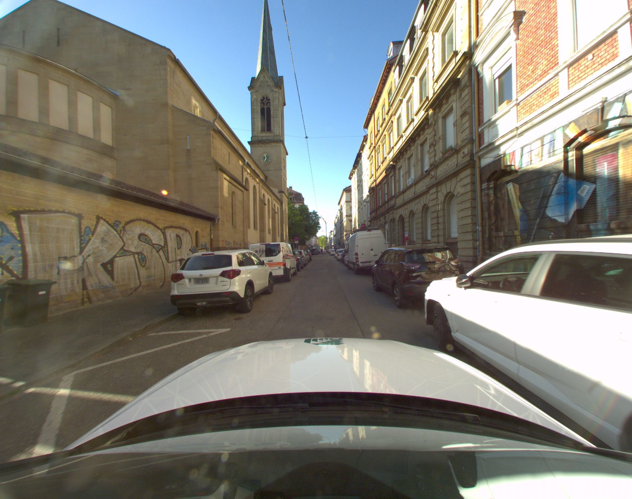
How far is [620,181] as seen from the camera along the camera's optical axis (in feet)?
16.1

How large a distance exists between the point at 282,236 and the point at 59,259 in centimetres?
3134

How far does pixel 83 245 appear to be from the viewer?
6.42 meters

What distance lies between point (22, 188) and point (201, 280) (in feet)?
14.3

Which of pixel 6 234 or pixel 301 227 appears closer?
pixel 6 234

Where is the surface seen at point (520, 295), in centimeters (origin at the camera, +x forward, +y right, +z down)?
(215, 182, 43)

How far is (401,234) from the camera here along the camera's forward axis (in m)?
18.4

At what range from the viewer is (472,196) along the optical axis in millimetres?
8929

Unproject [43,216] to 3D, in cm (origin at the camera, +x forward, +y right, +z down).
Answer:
(551, -646, -72)

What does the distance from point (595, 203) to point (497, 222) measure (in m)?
2.96

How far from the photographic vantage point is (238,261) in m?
5.95

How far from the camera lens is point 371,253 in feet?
45.8

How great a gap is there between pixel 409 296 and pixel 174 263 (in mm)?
9715

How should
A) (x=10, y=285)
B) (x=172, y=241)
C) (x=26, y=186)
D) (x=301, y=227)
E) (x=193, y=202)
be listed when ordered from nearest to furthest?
(x=10, y=285) → (x=26, y=186) → (x=172, y=241) → (x=193, y=202) → (x=301, y=227)

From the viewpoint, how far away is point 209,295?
531cm

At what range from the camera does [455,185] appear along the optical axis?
10.1 metres

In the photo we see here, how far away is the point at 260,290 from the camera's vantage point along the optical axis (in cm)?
724

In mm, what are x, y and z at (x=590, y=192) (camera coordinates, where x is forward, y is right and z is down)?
(5423, 6200, -1265)

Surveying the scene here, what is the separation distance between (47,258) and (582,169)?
12.8 m

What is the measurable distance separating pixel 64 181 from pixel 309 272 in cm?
1164

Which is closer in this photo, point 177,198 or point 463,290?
point 463,290

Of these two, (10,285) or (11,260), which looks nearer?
(10,285)

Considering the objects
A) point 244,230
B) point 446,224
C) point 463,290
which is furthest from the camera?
point 244,230
